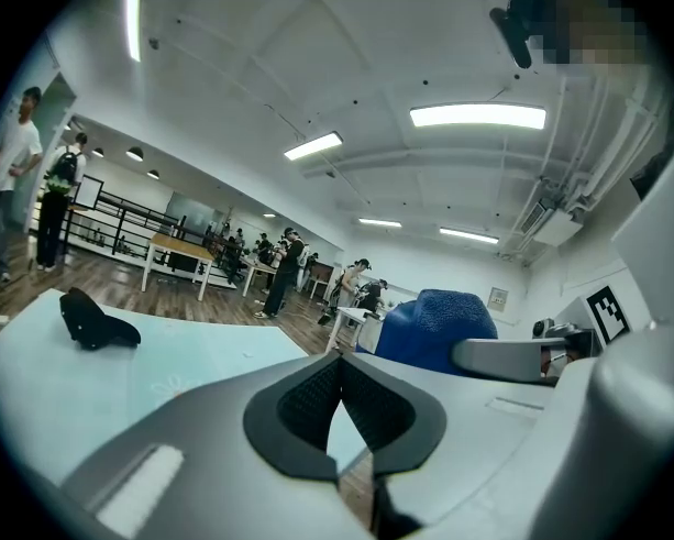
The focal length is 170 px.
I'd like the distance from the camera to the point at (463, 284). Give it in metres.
The point at (463, 284) sits about 3.752 metres away.
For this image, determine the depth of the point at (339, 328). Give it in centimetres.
236.8 centimetres, roughly.
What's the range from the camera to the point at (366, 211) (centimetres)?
About 470.1 centimetres.
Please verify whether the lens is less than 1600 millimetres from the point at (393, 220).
no
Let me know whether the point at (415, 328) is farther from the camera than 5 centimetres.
yes
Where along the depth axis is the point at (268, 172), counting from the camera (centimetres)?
Maybe 339.4 centimetres.
